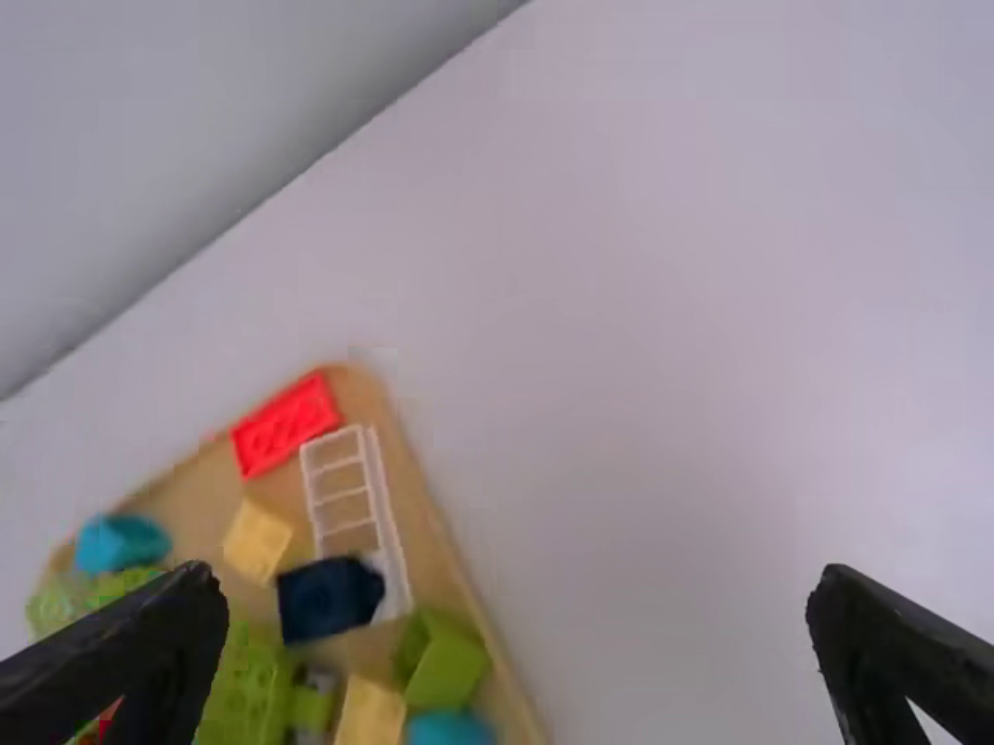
What's the dark blue block located at x=330, y=596's width?
Answer:
Approx. 3.1 cm
From end to end, how long is the dark blue block located at x=330, y=596?
Answer:
Approx. 4.7 cm
Estimate the green block located at x=440, y=658's real width, not how big it looks in the image.
Answer:
Approx. 4.0 cm
Please tell me the depth of the green block located at x=440, y=658 as seen from the camera.
Answer:
Approx. 26.5 cm
Distance of the dark blue block located at x=330, y=596 from the lens?
Answer:
Approx. 26.4 cm
